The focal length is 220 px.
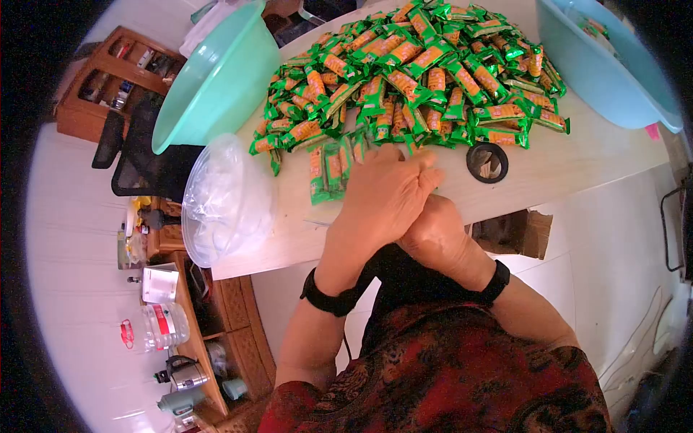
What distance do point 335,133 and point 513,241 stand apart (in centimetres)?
63.5

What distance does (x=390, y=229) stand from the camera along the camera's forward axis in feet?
0.635

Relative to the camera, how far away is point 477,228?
0.739 m

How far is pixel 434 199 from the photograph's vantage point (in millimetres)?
240

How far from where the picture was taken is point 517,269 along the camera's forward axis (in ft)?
2.372

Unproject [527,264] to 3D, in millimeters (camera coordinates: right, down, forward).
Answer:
(661, 142, 705)

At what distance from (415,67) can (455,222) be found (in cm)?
20.5

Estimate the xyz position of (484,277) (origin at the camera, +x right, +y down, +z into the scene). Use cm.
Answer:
(14.7, 5.8, 23.4)

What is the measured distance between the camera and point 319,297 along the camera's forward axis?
0.214 metres

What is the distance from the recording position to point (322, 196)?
0.301 m

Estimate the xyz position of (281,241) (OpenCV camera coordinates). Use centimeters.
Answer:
(-14.2, 2.1, 36.7)

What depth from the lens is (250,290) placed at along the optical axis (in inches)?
49.76

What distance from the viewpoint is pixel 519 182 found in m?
0.239

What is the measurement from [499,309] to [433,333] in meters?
0.107

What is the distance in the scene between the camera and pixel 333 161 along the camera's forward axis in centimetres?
31.4
